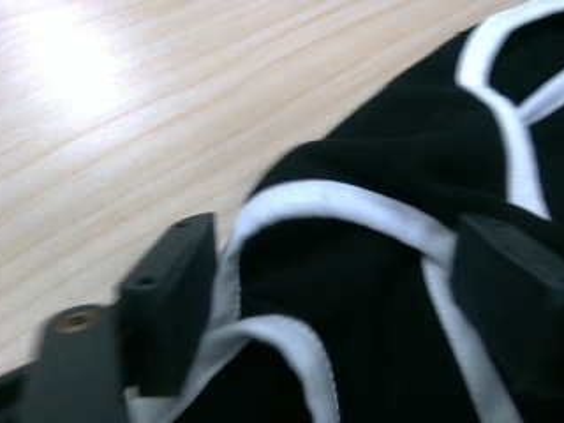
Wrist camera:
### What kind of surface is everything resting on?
A light wood-grain surface

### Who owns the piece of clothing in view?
Can't tell from the photo

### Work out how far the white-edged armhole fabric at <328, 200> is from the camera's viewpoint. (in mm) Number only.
98

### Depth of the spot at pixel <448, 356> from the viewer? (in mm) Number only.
83

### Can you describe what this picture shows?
A piece of black fabric with white trim along its edges lies crumpled on a pale wood-grain surface. Dark, blurry gripper fingers reach in from the lower left and the right. A bright patch of light reflects off the surface at the upper left.

